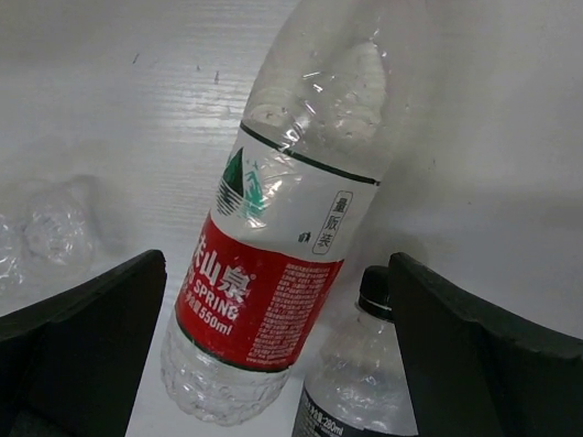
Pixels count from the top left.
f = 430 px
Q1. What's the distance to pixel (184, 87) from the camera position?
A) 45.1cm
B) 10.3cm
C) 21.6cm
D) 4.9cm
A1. C

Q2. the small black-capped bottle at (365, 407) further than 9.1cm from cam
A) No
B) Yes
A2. B

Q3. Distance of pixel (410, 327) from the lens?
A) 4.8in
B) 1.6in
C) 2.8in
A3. A

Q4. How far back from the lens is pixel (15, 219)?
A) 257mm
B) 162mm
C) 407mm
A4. A

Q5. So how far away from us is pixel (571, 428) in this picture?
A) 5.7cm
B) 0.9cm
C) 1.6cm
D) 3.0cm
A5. A

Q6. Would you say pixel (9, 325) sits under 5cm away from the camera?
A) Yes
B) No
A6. B

